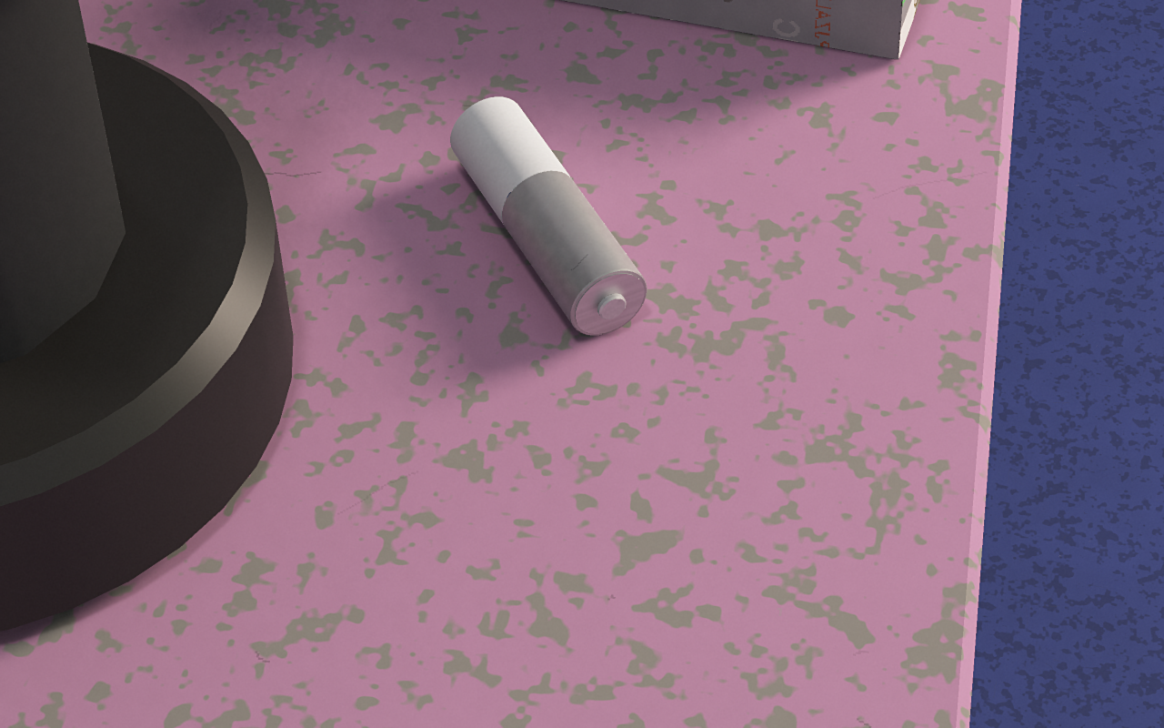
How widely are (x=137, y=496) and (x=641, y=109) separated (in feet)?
0.445

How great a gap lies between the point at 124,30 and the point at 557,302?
0.383 feet

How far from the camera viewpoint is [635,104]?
1.650 ft

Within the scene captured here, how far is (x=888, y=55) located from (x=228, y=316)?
15.0 centimetres

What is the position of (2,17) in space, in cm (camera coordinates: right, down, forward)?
(-8.0, -4.8, 37.7)

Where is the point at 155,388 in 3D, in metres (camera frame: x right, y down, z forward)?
(-0.064, 0.004, 0.409)

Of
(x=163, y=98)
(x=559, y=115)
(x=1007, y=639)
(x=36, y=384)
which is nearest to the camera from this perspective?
(x=36, y=384)

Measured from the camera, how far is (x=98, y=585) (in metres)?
0.419

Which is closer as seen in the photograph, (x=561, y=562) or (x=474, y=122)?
(x=561, y=562)

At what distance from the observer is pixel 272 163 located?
0.494 meters

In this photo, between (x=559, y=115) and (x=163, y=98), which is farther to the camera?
(x=559, y=115)

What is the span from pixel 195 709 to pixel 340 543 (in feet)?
0.123

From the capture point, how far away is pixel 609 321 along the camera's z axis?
46.0cm

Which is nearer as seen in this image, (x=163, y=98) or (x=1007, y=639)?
(x=163, y=98)

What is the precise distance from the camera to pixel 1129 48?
182.9 centimetres

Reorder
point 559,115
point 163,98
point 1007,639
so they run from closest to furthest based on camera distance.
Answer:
1. point 163,98
2. point 559,115
3. point 1007,639

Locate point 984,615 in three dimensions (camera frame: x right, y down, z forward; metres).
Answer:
(0.221, 0.138, 1.501)

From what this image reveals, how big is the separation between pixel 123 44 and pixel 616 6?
94 mm

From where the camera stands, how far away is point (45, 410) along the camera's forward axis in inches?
15.97

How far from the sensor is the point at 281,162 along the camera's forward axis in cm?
49.5

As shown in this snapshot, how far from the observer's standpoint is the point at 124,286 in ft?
1.389

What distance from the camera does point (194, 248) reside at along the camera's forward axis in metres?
0.429
